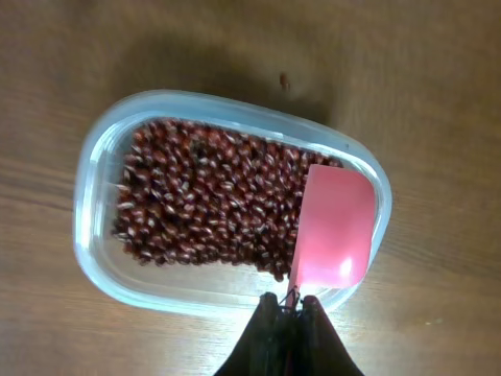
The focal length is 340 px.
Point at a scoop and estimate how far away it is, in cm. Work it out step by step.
Pixel: (336, 219)
Edges: (326, 286), (345, 169)
Apparent size = sqrt((345 - 326)^2 + (286 - 169)^2) = 119 px
Actual size: about 4.3 cm
Distance = focal length * actual size / apparent size = 340 * 4.3 / 119 = 12.3 cm
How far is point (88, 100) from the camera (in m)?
0.206
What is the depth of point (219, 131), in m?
0.184
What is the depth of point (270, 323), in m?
0.074
